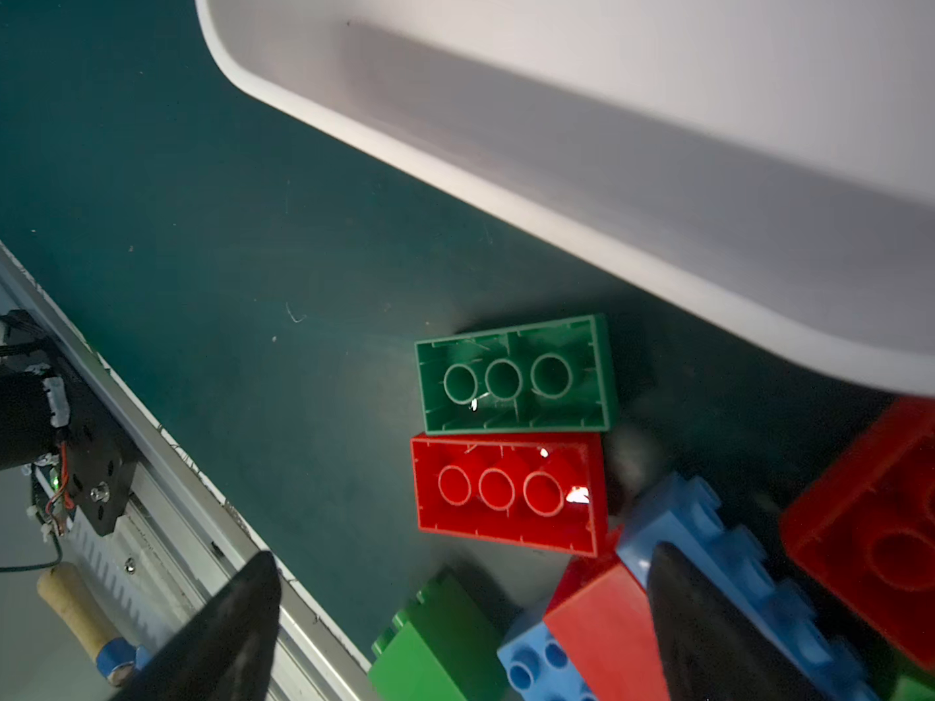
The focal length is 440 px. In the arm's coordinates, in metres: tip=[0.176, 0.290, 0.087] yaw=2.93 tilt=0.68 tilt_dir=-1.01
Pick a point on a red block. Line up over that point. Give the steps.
Red block: at (597, 631)
Where the gripper would land: (533, 484)
Gap right in the picture ≈ 0.022 m
Gap up in the picture ≈ -0.032 m
Picture right, in the arm's axes = (cos(yaw), sin(yaw)) = (cos(2.93), sin(2.93)) = (-0.978, 0.210)
Picture up, in the arm's axes = (-sin(yaw), cos(yaw)) = (-0.210, -0.978)
Move = gap right × picture right + gap up × picture up = 0.022 × (-0.978, 0.210) + (-0.032) × (-0.210, -0.978) = (-0.015, 0.036) m
Goal = tip + move = (0.176, 0.290) + (-0.015, 0.036) = (0.161, 0.326) m
Length of the move = √((-0.015)² + 0.036²) = 0.039 m
Lined up to begin with (within 0.02 m)? 0.039 ≥ 0.02, so no
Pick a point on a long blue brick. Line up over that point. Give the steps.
Long blue brick: at (709, 502)
Where the gripper would land: (533, 484)
Gap right in the picture ≈ 0.050 m
Gap up in the picture ≈ 0.001 m
Picture right, in the arm's axes = (cos(yaw), sin(yaw)) = (cos(2.93), sin(2.93)) = (-0.978, 0.210)
Picture up, in the arm's axes = (-sin(yaw), cos(yaw)) = (-0.210, -0.978)
Move = gap right × picture right + gap up × picture up = 0.050 × (-0.978, 0.210) + 0.001 × (-0.210, -0.978) = (-0.049, 0.010) m
Goal = tip + move = (0.176, 0.290) + (-0.049, 0.010) = (0.127, 0.300) m
Length of the move = √((-0.049)² + 0.010²) = 0.050 m
Lined up to begin with (within 0.02 m)? 0.050 ≥ 0.02, so no
